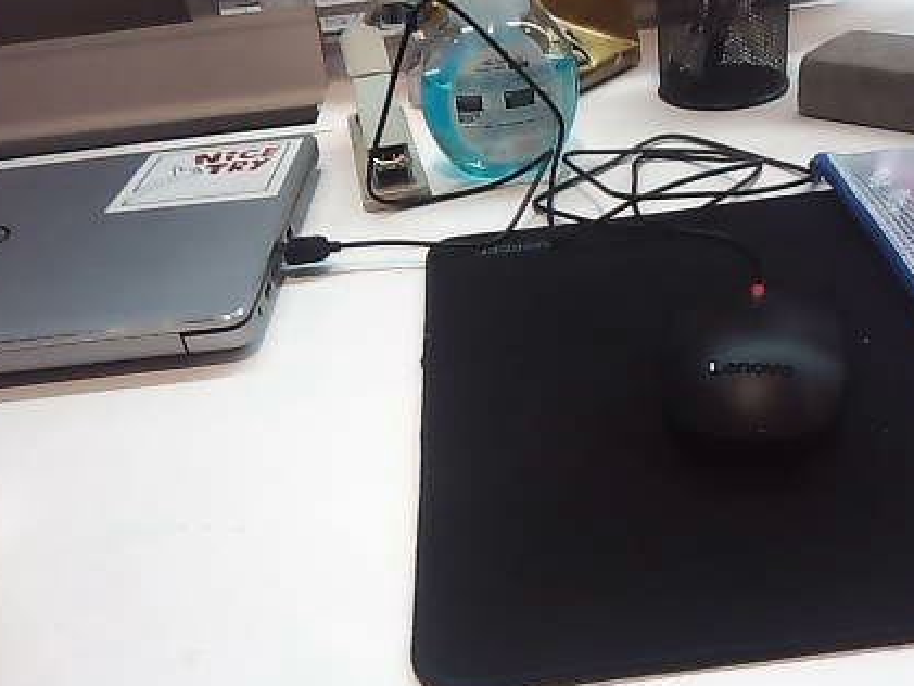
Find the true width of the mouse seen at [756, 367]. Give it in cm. Just about 6 cm.
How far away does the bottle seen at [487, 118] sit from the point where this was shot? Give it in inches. Approximately 21 in.
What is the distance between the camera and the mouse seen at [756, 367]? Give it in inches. Estimated at 13 in.
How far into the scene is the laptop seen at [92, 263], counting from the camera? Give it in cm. 46 cm, roughly.
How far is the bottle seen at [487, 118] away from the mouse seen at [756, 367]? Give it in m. Straight line: 0.27 m.
